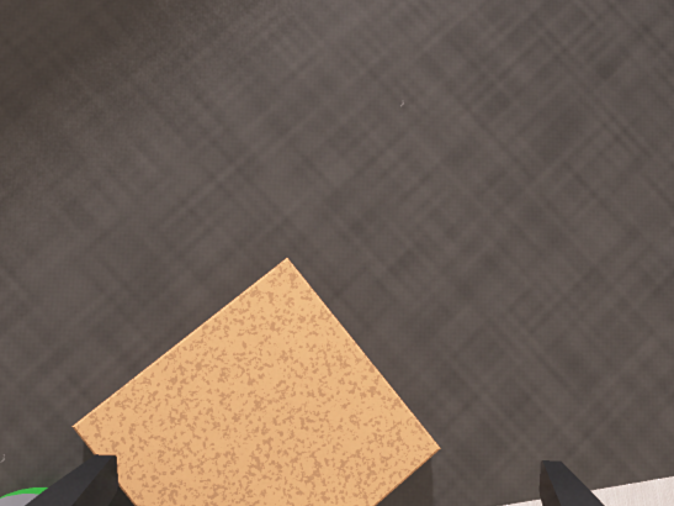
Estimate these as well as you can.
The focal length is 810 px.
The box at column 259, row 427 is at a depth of 12 inches.
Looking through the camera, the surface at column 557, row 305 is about 14 inches away.
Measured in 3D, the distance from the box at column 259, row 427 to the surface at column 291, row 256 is 3 inches.
